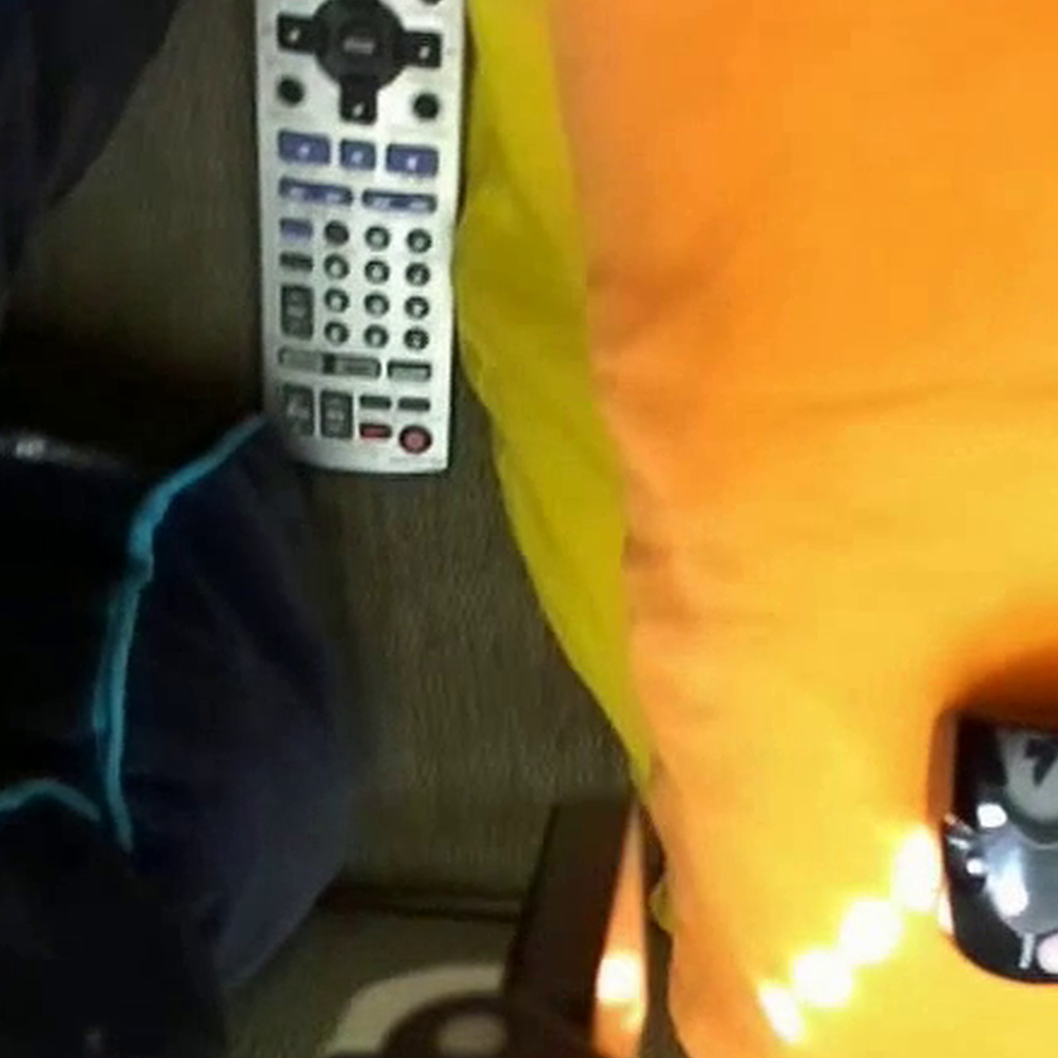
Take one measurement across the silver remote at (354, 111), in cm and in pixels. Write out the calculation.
Physical size ≈ 5.0 cm
Edge pixels: (256, 111), (465, 111)
Size in the image = 465 - 256 = 209 px
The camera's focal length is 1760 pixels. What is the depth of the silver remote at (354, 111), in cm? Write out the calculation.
Depth = focal length · physical size / size in the image = 1760 · 5.0 / 209 = 42.1 cm
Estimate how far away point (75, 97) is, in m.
0.357
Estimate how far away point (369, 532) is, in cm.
49.4
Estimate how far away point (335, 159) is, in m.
0.428
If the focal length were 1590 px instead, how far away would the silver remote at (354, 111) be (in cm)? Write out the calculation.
Depth = focal length · physical size / size in the image = 1590 · 5.0 / 209 = 38.0 cm
